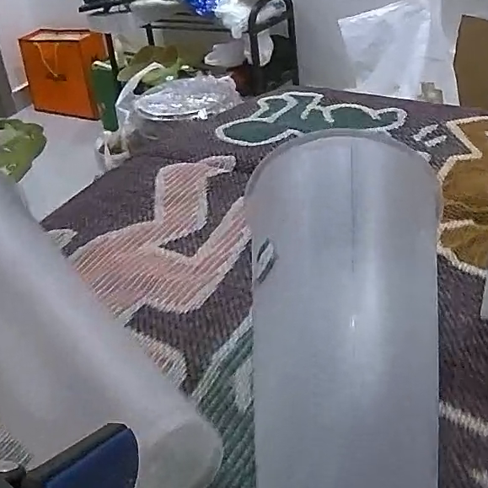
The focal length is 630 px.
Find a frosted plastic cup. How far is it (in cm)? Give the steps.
Position in the image: (344, 208)
Edge pixels: (254, 351), (437, 351)
Size in pixels = 437 − 254 = 183 px
True size ≈ 6.0 cm
Depth = focal length × true size ÷ size in pixels = 630 × 6.0 ÷ 183 = 20.7 cm
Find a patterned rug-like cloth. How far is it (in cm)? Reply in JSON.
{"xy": [157, 235], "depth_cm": 35.2}
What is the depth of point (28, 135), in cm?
217.6
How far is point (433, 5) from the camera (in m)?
1.531
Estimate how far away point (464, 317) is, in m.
0.278
